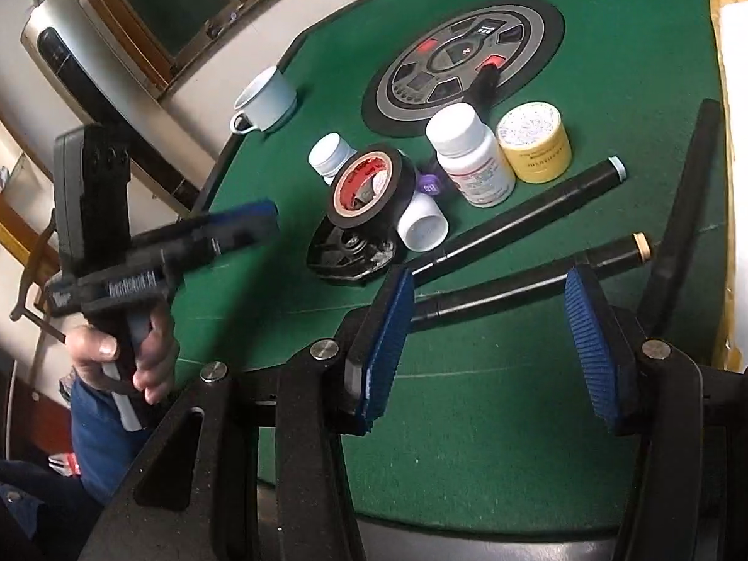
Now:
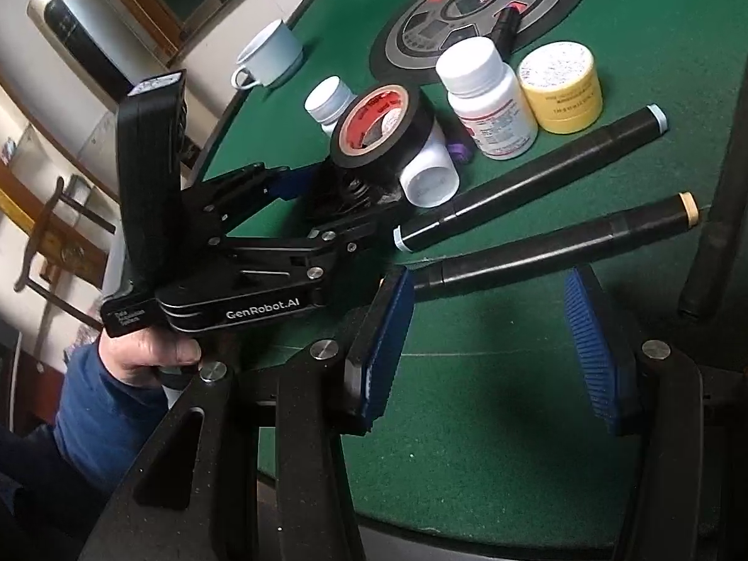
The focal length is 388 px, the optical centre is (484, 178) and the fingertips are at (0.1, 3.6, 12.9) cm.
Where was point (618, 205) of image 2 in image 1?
[583, 245]
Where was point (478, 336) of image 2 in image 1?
[469, 358]
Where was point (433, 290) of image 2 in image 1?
[428, 322]
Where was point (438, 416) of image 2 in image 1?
[438, 426]
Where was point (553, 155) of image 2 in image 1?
[528, 203]
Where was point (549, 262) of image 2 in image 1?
[528, 294]
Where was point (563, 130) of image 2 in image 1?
[537, 180]
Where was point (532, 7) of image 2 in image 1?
[510, 61]
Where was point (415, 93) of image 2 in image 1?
[399, 160]
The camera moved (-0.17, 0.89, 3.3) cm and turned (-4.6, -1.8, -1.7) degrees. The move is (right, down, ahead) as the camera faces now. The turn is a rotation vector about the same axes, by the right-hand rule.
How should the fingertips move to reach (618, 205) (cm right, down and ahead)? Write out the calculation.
Same point in image 1: (583, 245)
Lens distortion: too large to triangulate
Depth by eye ≈ 16.6 cm
Right of the camera ≈ 6.0 cm
Down from the camera ≈ 1.2 cm
Offset = (right, down, depth) − fingertips = (6.0, 1.2, 16.6) − (0.1, 3.6, 12.9) = (5.9, -2.4, 3.7) cm
Between the fingers? no
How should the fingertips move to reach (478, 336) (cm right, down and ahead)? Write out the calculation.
Same point in image 1: (469, 358)
Lens distortion: too large to triangulate
Depth by eye ≈ 15.8 cm
Right of the camera ≈ -0.3 cm
Down from the camera ≈ 6.8 cm
Offset = (right, down, depth) − fingertips = (-0.3, 6.8, 15.8) − (0.1, 3.6, 12.9) = (-0.4, 3.2, 2.9) cm
Between the fingers? no
